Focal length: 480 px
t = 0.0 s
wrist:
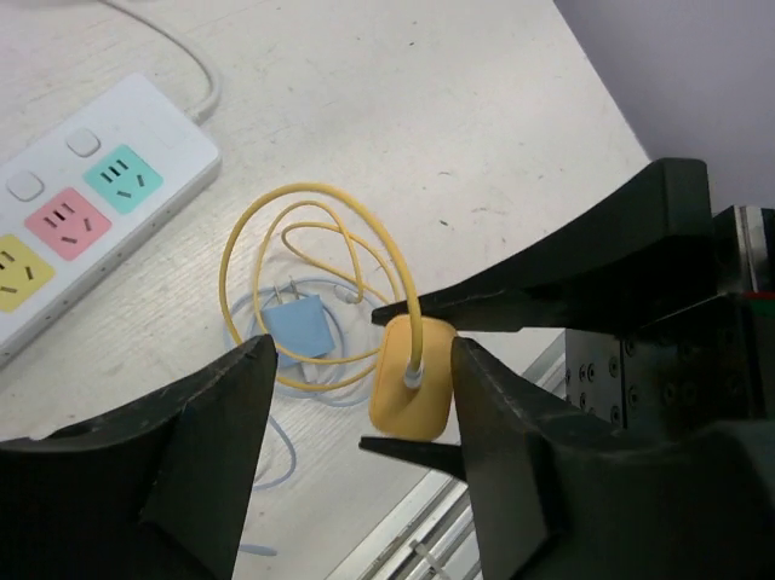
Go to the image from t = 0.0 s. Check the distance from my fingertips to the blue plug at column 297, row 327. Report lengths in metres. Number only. 0.188
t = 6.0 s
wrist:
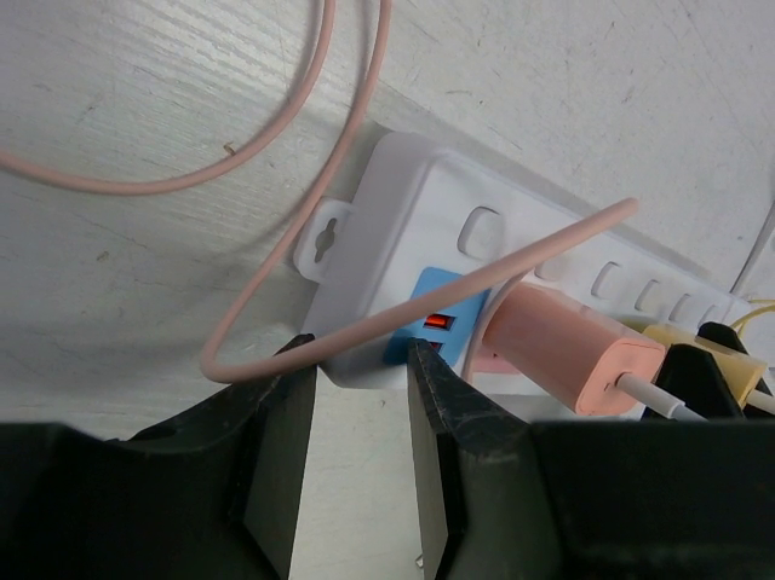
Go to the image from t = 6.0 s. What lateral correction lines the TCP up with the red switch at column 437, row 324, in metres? 0.025 right
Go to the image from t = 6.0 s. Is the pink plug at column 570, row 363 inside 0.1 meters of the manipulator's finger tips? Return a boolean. True
